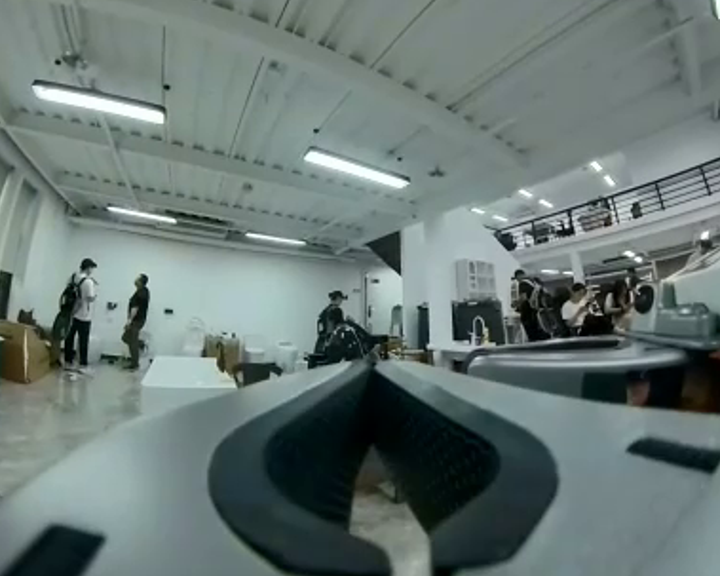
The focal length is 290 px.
- estimated depth of the spot at (x=285, y=308): 532 cm
- the spot at (x=418, y=301) camera depth: 457 cm
- camera-to-spot at (x=352, y=139) distance: 257 cm
